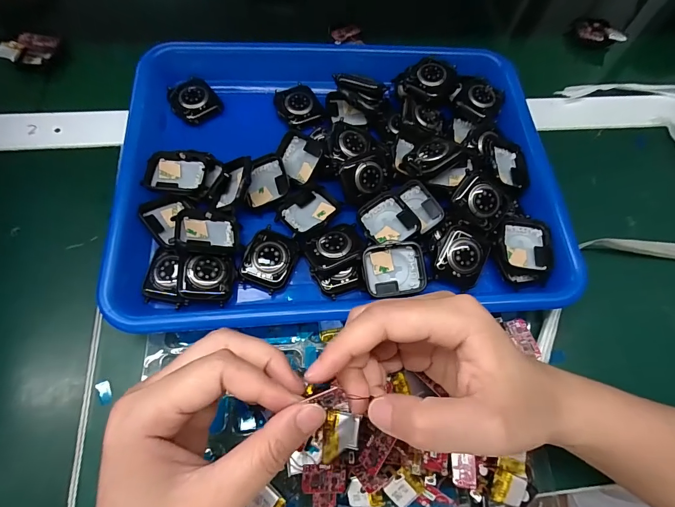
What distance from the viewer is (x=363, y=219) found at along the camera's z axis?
280mm

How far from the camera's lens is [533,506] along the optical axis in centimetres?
23.1

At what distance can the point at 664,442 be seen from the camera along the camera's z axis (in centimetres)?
18.2

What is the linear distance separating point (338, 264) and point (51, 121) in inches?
11.53

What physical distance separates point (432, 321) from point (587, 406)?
9.5 cm

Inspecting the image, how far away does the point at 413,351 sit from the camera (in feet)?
0.691

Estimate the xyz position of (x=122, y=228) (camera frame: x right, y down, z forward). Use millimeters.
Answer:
(-146, -17, 249)

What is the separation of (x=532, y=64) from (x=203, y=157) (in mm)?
1953

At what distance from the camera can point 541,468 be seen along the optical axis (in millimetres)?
235

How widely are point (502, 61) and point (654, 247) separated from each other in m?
0.206

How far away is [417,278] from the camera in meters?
0.257

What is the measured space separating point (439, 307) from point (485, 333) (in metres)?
0.025

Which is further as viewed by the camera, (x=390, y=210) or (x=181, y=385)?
(x=390, y=210)

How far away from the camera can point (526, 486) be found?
9.09 inches

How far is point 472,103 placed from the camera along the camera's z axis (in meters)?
0.319

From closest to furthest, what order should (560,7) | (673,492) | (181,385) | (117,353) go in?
1. (181,385)
2. (673,492)
3. (117,353)
4. (560,7)

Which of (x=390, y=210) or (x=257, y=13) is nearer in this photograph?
(x=390, y=210)

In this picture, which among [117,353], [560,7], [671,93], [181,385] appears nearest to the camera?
[181,385]

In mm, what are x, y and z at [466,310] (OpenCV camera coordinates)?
(60, 26, 169)

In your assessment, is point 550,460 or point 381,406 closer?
point 381,406

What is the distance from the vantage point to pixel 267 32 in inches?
42.83

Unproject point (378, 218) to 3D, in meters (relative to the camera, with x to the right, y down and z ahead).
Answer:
(0.031, -0.027, 0.281)

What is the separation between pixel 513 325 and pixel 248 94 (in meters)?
0.291
